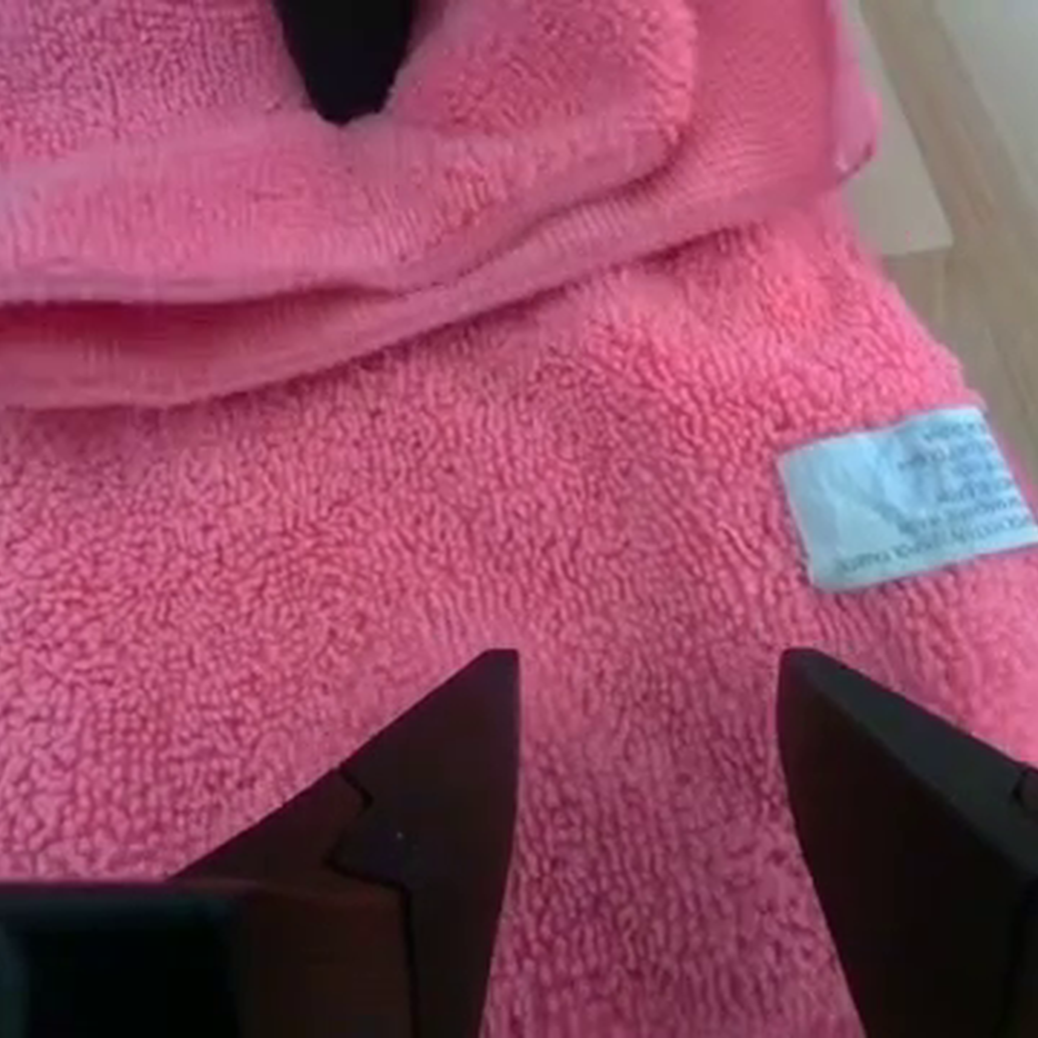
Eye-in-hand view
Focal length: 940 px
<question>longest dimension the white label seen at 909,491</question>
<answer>2.8 centimetres.</answer>
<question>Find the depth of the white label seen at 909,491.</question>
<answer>11.6 centimetres.</answer>
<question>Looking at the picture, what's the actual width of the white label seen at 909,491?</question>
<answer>1.9 centimetres.</answer>
